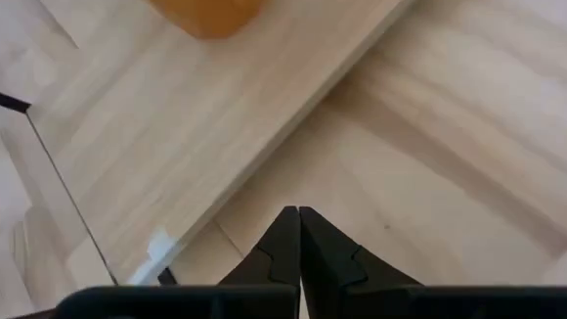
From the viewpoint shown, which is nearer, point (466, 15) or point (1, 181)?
point (466, 15)

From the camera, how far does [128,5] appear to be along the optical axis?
0.262m

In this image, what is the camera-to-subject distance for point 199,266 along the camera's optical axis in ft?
0.757

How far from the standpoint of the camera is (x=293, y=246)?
2.96 inches

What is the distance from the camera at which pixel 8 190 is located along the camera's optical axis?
0.335m

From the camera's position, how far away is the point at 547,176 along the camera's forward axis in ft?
0.582

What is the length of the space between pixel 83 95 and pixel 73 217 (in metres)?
0.120

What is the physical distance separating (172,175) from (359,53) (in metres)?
0.139

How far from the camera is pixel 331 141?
0.223m

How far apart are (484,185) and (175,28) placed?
0.234 meters

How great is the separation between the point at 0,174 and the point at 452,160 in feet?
1.483

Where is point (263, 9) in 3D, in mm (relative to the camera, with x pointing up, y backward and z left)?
(101, -215, 14)

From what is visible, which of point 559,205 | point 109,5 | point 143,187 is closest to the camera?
point 559,205

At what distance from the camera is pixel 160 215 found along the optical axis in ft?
0.652

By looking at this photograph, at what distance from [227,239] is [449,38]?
0.206 meters

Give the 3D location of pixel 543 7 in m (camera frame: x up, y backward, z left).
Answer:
(0.094, -0.200, -0.160)

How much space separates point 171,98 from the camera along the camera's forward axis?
221mm

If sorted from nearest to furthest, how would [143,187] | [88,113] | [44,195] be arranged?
[143,187]
[88,113]
[44,195]

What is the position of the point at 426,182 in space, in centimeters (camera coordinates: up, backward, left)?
(-1.4, -19.7, -8.8)

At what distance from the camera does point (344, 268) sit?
0.214 ft

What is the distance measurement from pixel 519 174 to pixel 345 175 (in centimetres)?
9.8

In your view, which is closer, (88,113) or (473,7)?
(473,7)

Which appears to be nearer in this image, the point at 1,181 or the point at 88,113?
the point at 88,113
